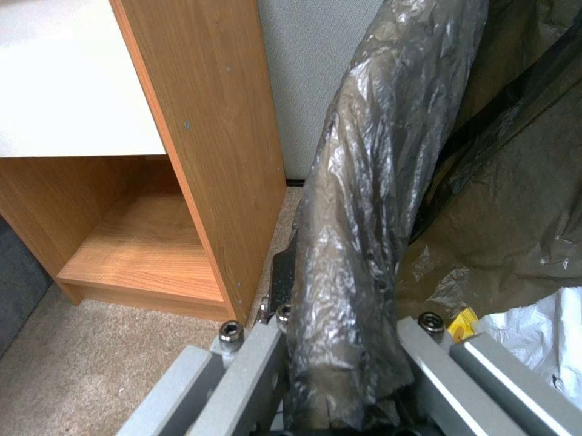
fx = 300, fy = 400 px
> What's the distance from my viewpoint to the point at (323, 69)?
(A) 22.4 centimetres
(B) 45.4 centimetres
(B) 45.4 centimetres
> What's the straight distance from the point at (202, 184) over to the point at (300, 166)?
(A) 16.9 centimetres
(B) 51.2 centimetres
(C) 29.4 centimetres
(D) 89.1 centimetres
(C) 29.4 centimetres
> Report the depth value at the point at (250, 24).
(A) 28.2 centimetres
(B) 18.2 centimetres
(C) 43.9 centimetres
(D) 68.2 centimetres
(C) 43.9 centimetres
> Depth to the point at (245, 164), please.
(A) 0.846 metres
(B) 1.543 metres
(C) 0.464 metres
(C) 0.464 metres
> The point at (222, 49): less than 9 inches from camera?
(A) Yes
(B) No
(B) No
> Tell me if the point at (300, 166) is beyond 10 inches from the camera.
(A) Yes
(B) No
(A) Yes
